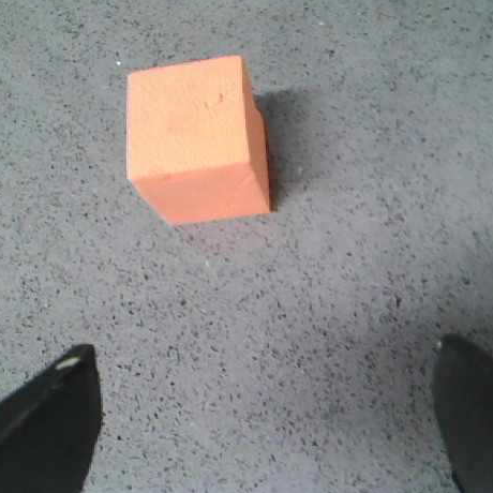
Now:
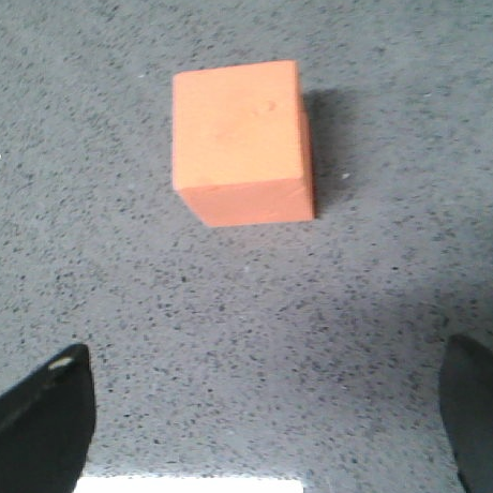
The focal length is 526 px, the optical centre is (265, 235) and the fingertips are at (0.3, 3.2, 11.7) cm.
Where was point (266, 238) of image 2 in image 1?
[225, 232]
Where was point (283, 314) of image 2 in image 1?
[243, 305]
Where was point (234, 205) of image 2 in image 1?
[189, 196]
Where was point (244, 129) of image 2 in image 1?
[194, 119]
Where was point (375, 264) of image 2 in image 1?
[330, 251]
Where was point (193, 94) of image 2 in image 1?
[146, 91]
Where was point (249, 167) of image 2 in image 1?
[199, 154]
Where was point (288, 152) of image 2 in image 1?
[236, 139]
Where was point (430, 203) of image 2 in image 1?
[380, 190]
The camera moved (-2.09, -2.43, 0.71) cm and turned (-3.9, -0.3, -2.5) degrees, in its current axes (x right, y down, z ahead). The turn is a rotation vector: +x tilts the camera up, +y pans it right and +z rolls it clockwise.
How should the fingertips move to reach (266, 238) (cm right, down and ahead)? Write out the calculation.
Same point in image 1: (225, 232)
Lens distortion: small
Corrected for the turn = (225, 232) rotated by (3.9, 0.3, 2.5) degrees = (229, 194)
Disparity in y = 194 - 238 = -44 px
Pixels from centre = 194 - 235 = -41 px
Depth = (focal length * move down - pixels from centre * move ahead) / disparity = (526 * (-2.43) - (-41) * 0.71) / (-44) = (-1278.18 - (-29.11)) / (-44) = -1249.07 / (-44) = 28.4 cm
Right of the camera = (x - centre x) * depth / focal length = (266 - 265) * 28.4 / 526 = 0.1 cm
Down from the camera = (y - centre y) * depth / focal length = (238 - 235) * 28.4 / 526 = 0.2 cm
Offset = (right, down, depth) - fingertips = (0.1, 0.2, 28.4) - (0.3, 3.2, 11.7) = (-0.2, -3.0, 16.7) cm
If I closed now, would that point be between the fingertips? no
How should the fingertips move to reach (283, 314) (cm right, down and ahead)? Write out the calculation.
Same point in image 1: (243, 305)
Lens distortion: small
Corrected for the turn = (243, 305) rotated by (3.9, 0.3, 2.5) degrees = (244, 268)
Disparity in y = 268 - 314 = -46 px
Pixels from centre = 268 - 235 = 33 px
Depth = (focal length * move down - pixels from centre * move ahead) / disparity = (526 * (-2.43) - 33 * 0.71) / (-46) = (-1278.18 - 23.43) / (-46) = -1301.61 / (-46) = 28.3 cm
Right of the camera = (x - centre x) * depth / focal length = (283 - 265) * 28.3 / 526 = 1.0 cm
Down from the camera = (y - centre y) * depth / focal length = (314 - 235) * 28.3 / 526 = 4.3 cm
Offset = (right, down, depth) - fingertips = (1.0, 4.3, 28.3) - (0.3, 3.2, 11.7) = (0.7, 1.1, 16.6) cm
If I closed now, would that point be between the fingertips? no
